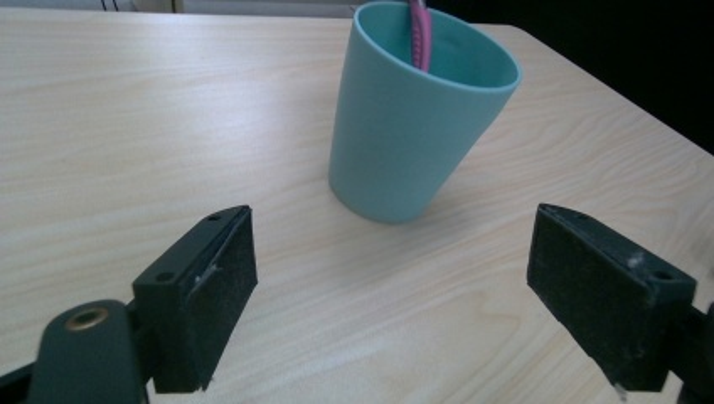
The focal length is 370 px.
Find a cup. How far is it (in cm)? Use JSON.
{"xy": [415, 118], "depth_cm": 16.1}
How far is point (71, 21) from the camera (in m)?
0.281
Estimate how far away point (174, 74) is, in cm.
26.8
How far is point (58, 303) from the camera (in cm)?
14.8
